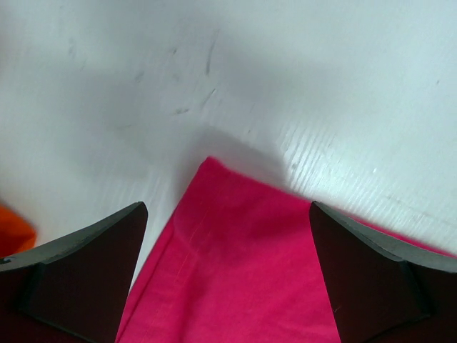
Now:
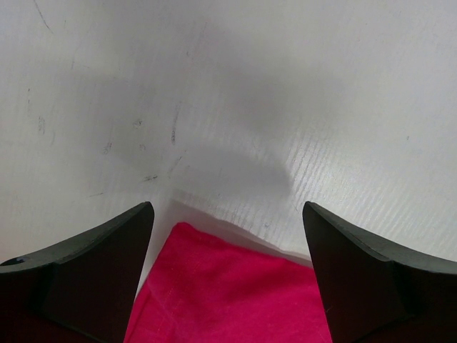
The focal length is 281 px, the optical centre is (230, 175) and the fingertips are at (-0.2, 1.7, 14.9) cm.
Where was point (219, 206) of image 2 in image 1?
[249, 141]
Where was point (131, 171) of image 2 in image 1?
[163, 103]
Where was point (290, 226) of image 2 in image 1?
[317, 168]
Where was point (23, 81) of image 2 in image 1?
out of view
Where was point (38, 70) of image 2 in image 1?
out of view
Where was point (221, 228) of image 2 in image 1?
[252, 162]
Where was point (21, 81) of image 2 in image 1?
out of view
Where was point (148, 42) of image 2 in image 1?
out of view
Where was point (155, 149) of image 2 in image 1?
[188, 80]
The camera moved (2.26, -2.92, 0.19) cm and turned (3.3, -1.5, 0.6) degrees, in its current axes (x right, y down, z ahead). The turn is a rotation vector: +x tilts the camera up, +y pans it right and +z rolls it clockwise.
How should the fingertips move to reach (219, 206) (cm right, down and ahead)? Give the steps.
Match in image 1: (249, 141)
Lens distortion: small
Without the rotation = (249, 141) rotated by (-3.3, 1.5, -0.6) degrees = (256, 157)
Disparity in y = 157 − 206 = -49 px
Pixels from centre = 157 − 175 = -18 px
Depth = (focal length × move down − pixels from centre × move ahead) ÷ disparity = (281 × (-2.92) − (-18) × 0.19) ÷ (-49) = (-820.52 − (-3.42)) ÷ (-49) = -817.1 ÷ (-49) = 16.7 cm
Right of the camera = (x − centre x) × depth ÷ focal length = (219 − 230) × 16.7 ÷ 281 = -0.7 cm
Down from the camera = (y − centre y) × depth ÷ focal length = (206 − 175) × 16.7 ÷ 281 = 1.8 cm
Offset = (right, down, depth) − fingertips = (-0.7, 1.8, 16.7) − (-0.2, 1.7, 14.9) = (-0.5, 0.1, 1.8) cm
Between the fingers? maybe
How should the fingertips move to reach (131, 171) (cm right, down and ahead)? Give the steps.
Match in image 1: (163, 103)
Lens distortion: small
Without the rotation = (163, 103) rotated by (-3.3, 1.5, -0.6) degrees = (171, 121)
Disparity in y = 121 − 171 = -50 px
Pixels from centre = 121 − 175 = -54 px
Depth = (focal length × move down − pixels from centre × move ahead) ÷ disparity = (281 × (-2.92) − (-54) × 0.19) ÷ (-50) = (-820.52 − (-10.26)) ÷ (-50) = -810.26 ÷ (-50) = 16.2 cm
Right of the camera = (x − centre x) × depth ÷ focal length = (131 − 230) × 16.2 ÷ 281 = -5.7 cm
Down from the camera = (y − centre y) × depth ÷ focal length = (171 − 175) × 16.2 ÷ 281 = -0.2 cm
Offset = (right, down, depth) − fingertips = (-5.7, -0.2, 16.2) − (-0.2, 1.7, 14.9) = (-5.5, -1.9, 1.3) cm
Between the fingers? no
